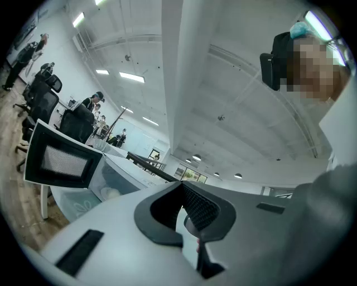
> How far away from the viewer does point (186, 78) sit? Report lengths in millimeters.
1335 millimeters
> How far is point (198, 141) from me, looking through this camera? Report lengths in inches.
203.2 inches
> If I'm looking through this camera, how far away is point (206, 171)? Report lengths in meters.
6.628 meters
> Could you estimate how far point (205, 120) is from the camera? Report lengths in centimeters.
366.3 centimeters
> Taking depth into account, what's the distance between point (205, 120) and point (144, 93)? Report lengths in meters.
3.248 meters
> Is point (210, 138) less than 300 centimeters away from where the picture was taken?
nope
